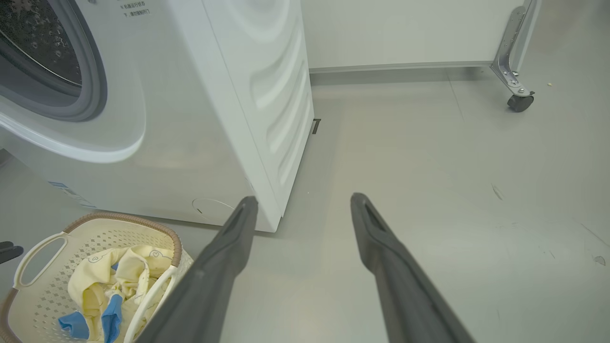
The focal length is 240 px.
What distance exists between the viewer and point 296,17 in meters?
0.521

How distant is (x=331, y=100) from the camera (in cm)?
85.5

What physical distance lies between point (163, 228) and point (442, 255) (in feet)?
1.656

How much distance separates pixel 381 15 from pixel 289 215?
25.92 inches

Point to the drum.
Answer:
[42, 43]

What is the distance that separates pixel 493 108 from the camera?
702mm

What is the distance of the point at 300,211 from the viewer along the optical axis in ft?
1.814

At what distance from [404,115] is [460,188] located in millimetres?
302

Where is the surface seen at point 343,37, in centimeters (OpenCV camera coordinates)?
(13.0, -44.1, 77.5)

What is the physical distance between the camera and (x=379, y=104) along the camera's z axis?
0.795m

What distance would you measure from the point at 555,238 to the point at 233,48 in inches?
25.38

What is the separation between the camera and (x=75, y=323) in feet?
1.336

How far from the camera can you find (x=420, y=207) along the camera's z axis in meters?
0.518

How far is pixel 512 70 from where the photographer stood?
75.0cm

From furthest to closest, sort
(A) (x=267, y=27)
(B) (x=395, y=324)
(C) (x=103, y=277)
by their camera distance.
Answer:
(C) (x=103, y=277) > (A) (x=267, y=27) > (B) (x=395, y=324)

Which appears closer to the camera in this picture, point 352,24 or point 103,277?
point 103,277

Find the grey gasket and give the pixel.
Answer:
(90, 86)

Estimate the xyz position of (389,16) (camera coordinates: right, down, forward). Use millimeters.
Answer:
(259, -473, 710)

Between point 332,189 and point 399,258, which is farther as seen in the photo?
point 332,189
